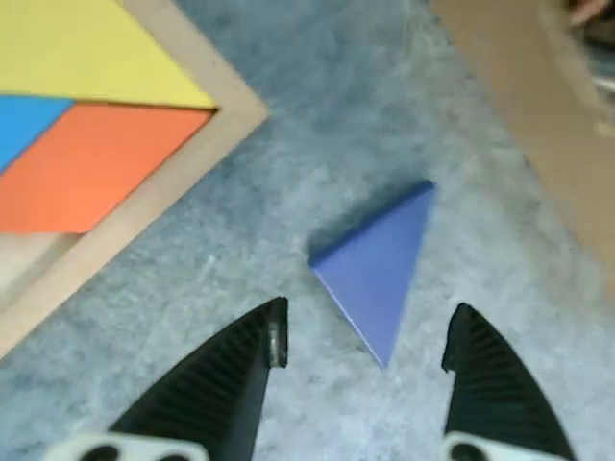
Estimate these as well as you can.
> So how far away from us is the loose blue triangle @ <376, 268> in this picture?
It's roughly 0.139 metres from the lens.
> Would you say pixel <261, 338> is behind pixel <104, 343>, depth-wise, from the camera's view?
no
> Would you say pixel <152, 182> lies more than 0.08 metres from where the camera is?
yes
